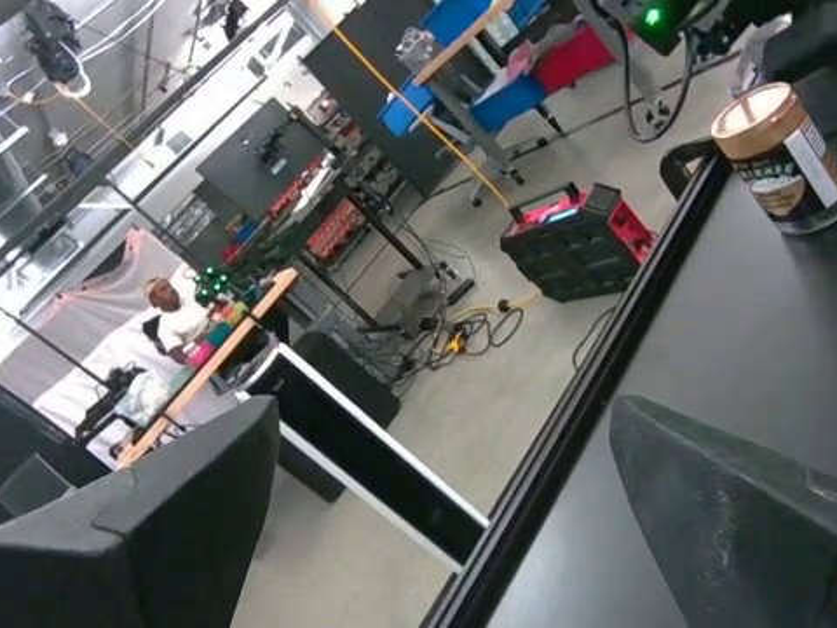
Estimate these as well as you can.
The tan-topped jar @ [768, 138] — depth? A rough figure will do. 0.41 m
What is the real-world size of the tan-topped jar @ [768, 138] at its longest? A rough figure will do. 0.12 m
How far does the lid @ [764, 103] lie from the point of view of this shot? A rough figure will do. 0.42 m
